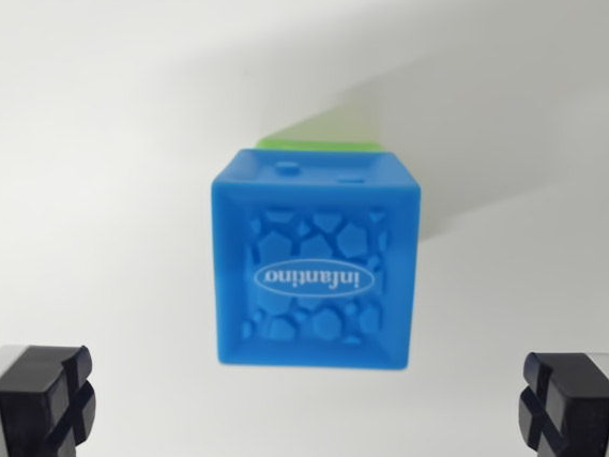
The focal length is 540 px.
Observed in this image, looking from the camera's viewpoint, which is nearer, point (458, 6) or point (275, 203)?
point (275, 203)

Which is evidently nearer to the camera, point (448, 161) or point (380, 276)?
point (380, 276)

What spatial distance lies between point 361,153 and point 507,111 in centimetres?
6.8

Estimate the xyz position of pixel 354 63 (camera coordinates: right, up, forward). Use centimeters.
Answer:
(2.1, 7.0, 22.7)

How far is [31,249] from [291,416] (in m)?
0.15

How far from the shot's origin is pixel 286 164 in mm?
170

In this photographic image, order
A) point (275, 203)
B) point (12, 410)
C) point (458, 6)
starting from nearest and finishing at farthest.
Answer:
point (12, 410), point (275, 203), point (458, 6)

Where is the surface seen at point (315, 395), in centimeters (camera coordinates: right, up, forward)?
(0.5, -8.5, 27.6)

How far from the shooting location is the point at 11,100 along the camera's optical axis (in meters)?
0.24

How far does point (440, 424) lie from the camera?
279 millimetres

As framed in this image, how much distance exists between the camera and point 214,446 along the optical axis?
28.7cm

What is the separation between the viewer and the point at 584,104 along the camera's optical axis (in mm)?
229

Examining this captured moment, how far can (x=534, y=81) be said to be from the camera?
227 millimetres

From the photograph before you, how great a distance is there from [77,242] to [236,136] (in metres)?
0.09

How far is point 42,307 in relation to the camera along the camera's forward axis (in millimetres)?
266

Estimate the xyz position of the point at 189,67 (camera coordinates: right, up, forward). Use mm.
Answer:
(-48, 68, 230)

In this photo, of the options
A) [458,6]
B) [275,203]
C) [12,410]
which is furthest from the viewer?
[458,6]

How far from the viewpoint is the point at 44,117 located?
23.8 cm

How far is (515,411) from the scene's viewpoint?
0.28 m

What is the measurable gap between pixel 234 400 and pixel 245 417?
1.1 cm

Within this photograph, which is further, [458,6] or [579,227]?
[579,227]

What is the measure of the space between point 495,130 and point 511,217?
0.04 m

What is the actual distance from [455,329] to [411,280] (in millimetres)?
130
